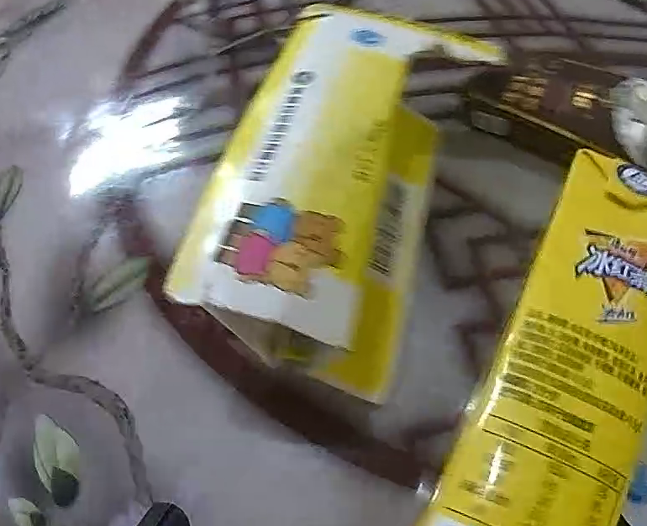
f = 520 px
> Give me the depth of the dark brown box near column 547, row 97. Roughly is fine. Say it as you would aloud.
Seven inches.
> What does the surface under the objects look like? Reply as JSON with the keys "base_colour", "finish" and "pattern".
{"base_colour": "pale grey", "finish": "glossy", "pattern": "dark red-brown curved and geometric lines with green leaves and vines"}
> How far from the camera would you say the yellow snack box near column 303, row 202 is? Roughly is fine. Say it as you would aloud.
Six inches.
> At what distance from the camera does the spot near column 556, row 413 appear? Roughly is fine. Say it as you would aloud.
Three inches.
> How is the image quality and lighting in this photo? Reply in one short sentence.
The photo is somewhat blurry, with a bright glare reflecting off the shiny surface on the left.
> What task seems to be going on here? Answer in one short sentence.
The camera seems to be approaching some packages on a patterned surface, perhaps to pick one up or clear them away.
